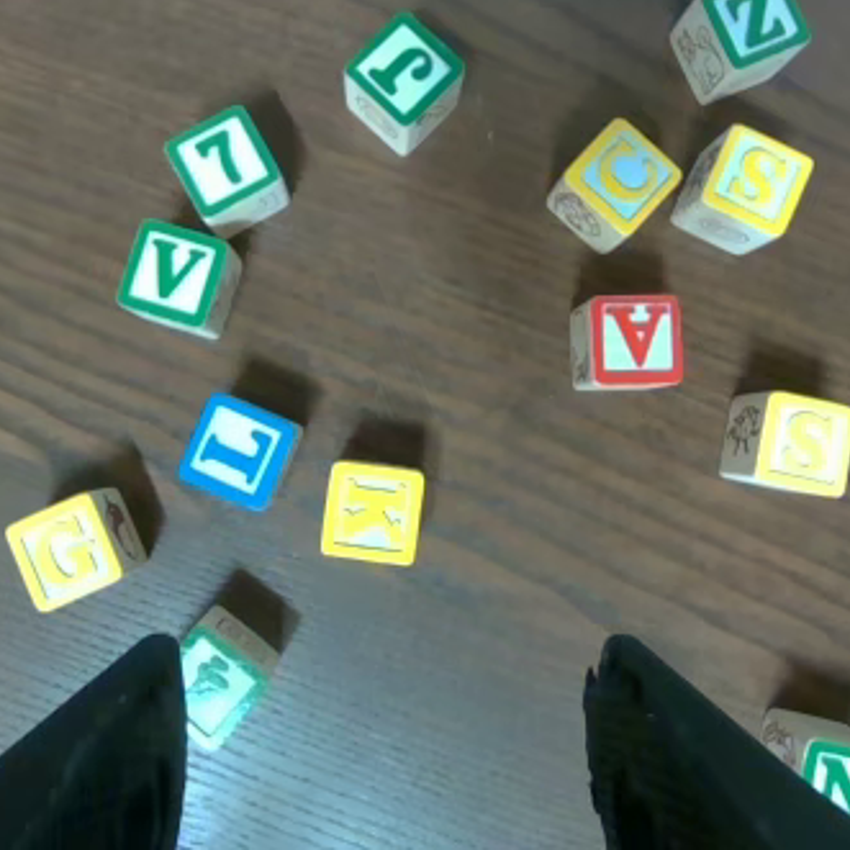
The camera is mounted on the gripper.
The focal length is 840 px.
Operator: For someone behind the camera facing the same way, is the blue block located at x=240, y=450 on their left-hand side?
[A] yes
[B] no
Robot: [A]
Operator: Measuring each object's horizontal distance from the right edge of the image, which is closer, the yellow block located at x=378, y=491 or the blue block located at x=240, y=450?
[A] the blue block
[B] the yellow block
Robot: [B]
